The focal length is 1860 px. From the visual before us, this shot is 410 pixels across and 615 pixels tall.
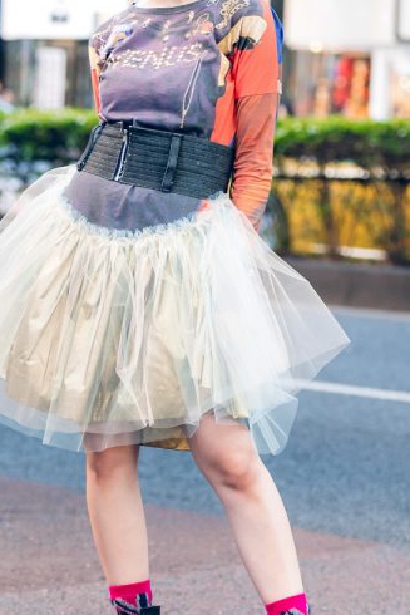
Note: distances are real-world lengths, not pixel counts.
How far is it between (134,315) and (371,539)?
234 centimetres

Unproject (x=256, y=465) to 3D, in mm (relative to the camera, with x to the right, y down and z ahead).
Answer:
(109, 332, 3949)

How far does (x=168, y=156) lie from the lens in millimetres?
3968

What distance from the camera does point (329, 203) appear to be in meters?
14.8

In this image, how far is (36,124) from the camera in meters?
17.1

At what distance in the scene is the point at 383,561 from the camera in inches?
223

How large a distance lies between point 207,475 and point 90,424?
27 cm

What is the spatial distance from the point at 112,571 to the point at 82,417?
1.26 ft

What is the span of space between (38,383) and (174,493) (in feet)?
9.34

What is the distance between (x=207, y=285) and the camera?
3.90 metres

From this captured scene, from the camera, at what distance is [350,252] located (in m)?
14.9

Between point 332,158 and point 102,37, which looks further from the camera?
point 332,158

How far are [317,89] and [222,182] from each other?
106ft

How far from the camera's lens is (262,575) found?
12.9 feet

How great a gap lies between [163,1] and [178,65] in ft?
0.66

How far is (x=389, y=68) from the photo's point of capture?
3518cm

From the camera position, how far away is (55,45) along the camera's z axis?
37.3 m

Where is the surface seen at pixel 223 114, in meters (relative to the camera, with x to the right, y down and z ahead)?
(0.04, -0.42, 4.01)

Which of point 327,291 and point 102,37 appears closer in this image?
point 102,37

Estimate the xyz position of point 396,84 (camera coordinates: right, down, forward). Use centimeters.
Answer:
(364, -422, 3522)
